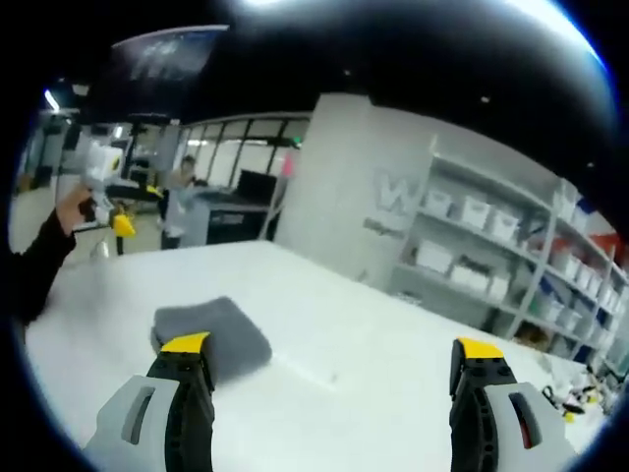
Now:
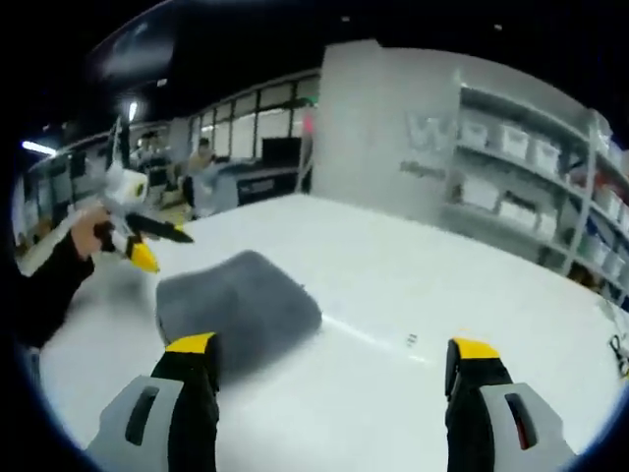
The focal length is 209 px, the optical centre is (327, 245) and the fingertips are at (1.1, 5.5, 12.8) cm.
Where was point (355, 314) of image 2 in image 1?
[297, 354]
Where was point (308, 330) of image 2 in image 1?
[260, 362]
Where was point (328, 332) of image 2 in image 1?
[276, 364]
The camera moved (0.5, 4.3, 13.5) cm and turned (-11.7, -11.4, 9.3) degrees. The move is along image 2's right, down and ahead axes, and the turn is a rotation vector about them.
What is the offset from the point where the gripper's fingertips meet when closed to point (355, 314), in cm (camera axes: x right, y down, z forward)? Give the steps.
Match in image 1: (297, 354)
Lens distortion: too large to triangulate
Depth: about 31.7 cm
Right of the camera: about 4.4 cm
Down from the camera: about 11.0 cm
From the fingertips = (right, down, depth) - fingertips = (4.4, 11.0, 31.7) - (1.1, 5.5, 12.8) = (3.3, 5.5, 18.9) cm
Would the fingertips close on that exact spot? no
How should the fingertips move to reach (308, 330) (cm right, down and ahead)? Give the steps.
Match in image 1: (260, 362)
Lens distortion: too large to triangulate
Depth: about 25.8 cm
Right of the camera: about -2.6 cm
Down from the camera: about 11.3 cm
From the fingertips = (right, down, depth) - fingertips = (-2.6, 11.3, 25.8) - (1.1, 5.5, 12.8) = (-3.7, 5.8, 13.0) cm
Would the fingertips close on that exact spot? no
